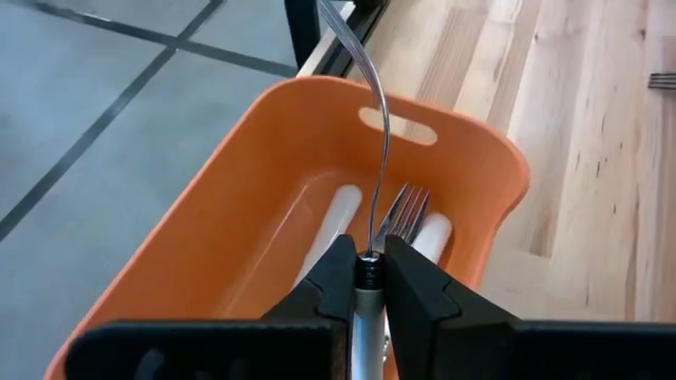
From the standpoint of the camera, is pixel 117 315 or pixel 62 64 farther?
pixel 62 64

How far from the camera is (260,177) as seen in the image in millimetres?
203

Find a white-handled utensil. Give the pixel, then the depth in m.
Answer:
(368, 306), 0.102 m

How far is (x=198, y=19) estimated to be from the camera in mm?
1675

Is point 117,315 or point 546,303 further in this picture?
point 546,303

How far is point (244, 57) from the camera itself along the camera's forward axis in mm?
1497

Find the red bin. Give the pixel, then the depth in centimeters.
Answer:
(464, 158), 18.2 centimeters

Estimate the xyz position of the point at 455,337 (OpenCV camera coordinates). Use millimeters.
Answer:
(19, 24, 56)

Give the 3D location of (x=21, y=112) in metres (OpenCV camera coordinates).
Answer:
(-1.415, -0.358, 1.503)

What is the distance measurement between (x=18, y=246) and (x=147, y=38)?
41.93 inches

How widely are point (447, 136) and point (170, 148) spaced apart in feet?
4.363

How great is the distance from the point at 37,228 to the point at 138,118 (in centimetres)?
53.5

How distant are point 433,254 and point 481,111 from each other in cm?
13.0

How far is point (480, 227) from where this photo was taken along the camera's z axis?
0.171m

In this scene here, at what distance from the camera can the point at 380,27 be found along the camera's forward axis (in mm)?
311

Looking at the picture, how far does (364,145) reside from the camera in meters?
0.213

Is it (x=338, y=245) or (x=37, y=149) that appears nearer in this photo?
(x=338, y=245)

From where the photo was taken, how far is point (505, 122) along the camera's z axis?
25.0 cm

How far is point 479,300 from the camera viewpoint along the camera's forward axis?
0.065 meters
